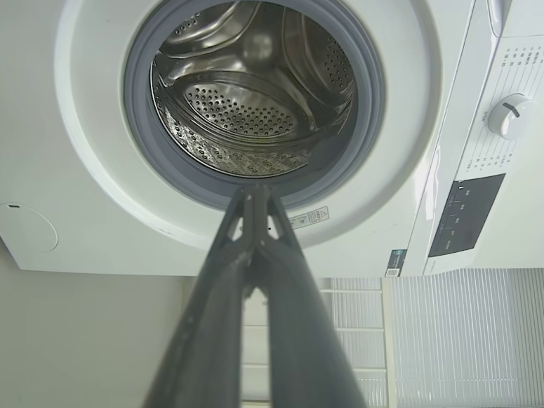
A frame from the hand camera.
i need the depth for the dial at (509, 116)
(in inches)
About 17 inches.
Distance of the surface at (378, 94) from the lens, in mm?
Roughly 437 millimeters.
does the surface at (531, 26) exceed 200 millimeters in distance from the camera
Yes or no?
Yes
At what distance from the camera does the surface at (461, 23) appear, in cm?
Around 37 centimeters.
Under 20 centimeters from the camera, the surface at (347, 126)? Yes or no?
No
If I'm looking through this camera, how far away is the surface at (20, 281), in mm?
Looks like 689 millimeters.
